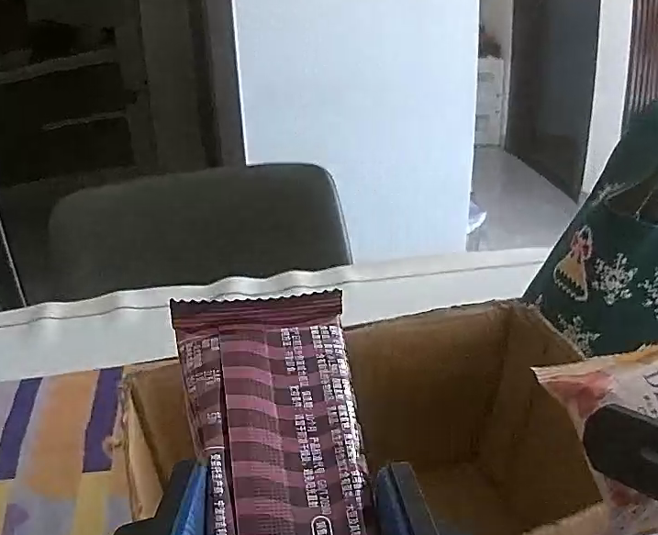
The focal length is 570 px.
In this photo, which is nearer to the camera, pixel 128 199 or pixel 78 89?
pixel 128 199

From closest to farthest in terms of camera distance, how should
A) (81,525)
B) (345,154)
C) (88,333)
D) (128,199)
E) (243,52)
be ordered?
(81,525) → (88,333) → (128,199) → (243,52) → (345,154)

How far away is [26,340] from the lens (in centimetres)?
55.1

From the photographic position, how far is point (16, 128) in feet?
9.562

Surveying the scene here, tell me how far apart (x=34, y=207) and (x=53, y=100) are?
0.656 metres

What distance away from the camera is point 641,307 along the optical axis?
37.7 cm

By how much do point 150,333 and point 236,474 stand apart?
0.480 metres

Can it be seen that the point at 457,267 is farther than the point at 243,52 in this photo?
No

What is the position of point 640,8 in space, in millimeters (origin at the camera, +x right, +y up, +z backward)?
(1361, 1165, -2015)

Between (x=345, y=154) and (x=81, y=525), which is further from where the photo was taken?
(x=345, y=154)

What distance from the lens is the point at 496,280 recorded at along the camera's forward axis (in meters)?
0.647

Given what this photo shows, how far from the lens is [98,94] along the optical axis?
2944mm

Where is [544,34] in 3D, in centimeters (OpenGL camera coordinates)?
(135.4, 148.5, -315.2)

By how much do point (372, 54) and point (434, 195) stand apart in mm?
418

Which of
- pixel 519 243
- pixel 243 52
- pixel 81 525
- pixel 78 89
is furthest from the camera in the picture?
pixel 78 89

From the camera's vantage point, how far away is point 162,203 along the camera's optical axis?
2.150ft

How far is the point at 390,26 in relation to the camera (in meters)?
1.259

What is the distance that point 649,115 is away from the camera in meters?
0.393

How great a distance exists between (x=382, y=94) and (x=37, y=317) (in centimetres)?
100.3

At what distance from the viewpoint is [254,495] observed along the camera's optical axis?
0.362ft

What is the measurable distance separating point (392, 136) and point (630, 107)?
1.534 m

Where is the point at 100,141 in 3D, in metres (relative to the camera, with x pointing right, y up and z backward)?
(-1.311, 0.760, -3.045)

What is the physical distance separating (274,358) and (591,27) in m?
3.218
